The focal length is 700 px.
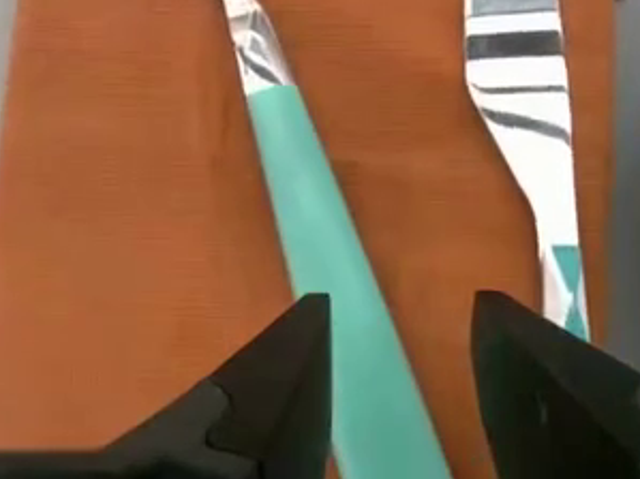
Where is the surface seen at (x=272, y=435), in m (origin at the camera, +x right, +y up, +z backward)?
(-0.004, -0.018, -0.063)

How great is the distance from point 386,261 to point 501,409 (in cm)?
5.6

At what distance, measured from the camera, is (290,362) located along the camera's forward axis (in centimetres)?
8.0

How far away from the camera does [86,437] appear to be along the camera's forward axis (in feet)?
0.468

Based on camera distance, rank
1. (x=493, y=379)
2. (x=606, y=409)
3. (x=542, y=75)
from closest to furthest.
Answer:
(x=606, y=409)
(x=493, y=379)
(x=542, y=75)

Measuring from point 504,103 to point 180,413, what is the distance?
0.097m

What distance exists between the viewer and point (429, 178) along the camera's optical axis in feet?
0.469

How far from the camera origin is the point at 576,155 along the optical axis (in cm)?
14.0

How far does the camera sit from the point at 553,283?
5.30 inches

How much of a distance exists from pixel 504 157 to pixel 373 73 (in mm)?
32

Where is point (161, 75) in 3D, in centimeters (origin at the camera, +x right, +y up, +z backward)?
(-3.5, 3.6, -15.1)

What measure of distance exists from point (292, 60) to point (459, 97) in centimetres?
3.6

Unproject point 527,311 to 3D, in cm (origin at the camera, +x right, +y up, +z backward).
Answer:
(2.9, -1.0, -9.6)

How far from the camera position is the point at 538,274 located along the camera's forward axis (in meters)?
0.139

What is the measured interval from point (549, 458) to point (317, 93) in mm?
92

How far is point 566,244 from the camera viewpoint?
13.4 cm

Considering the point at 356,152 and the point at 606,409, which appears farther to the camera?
the point at 356,152

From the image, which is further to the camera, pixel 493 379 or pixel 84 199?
pixel 84 199

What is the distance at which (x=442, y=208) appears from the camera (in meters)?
0.142

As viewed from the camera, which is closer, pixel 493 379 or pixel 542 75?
pixel 493 379

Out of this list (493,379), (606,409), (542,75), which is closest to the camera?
(606,409)

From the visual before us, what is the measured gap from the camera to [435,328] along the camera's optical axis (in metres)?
0.141

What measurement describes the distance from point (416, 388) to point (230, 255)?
0.047 meters
